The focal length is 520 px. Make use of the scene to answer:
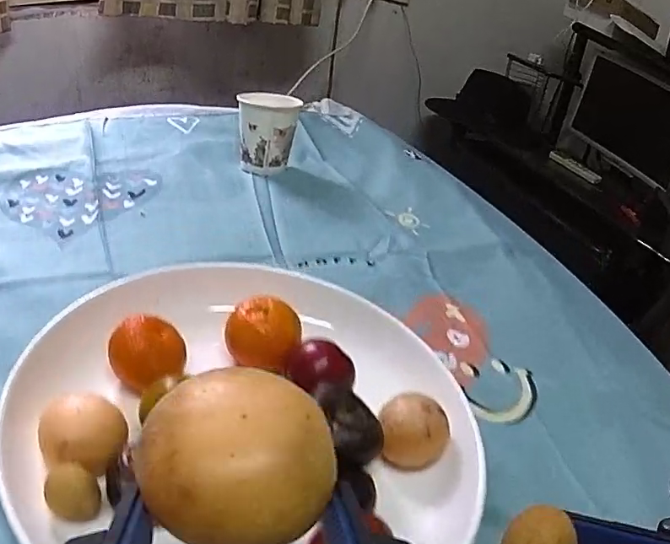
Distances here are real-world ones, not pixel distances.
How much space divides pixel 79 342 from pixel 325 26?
112.8 cm

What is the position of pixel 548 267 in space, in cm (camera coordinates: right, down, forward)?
(22.2, -1.1, 50.8)

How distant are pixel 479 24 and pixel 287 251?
1262mm

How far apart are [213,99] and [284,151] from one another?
69.8 centimetres

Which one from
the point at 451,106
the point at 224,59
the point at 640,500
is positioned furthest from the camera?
the point at 451,106

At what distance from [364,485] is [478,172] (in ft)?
3.769

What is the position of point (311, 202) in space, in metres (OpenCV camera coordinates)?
(-0.022, -0.070, 0.523)

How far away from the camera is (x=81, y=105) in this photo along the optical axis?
101.4 cm

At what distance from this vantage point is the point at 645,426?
1.153 ft

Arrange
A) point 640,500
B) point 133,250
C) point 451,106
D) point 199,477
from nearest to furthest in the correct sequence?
point 199,477 → point 640,500 → point 133,250 → point 451,106

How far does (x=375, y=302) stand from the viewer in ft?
1.327

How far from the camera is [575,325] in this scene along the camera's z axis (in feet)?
1.405

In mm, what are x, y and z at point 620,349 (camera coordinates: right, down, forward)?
(269, 59, 428)

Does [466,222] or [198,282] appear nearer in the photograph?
[198,282]

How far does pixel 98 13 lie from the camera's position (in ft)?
3.035

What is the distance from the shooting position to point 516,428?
0.326 metres

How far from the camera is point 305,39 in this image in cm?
118.2

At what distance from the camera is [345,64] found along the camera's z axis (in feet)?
4.120

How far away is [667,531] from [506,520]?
144mm

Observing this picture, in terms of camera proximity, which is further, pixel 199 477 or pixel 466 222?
pixel 466 222

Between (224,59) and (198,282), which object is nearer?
(198,282)

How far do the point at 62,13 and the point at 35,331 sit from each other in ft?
2.970

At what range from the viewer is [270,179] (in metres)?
0.554
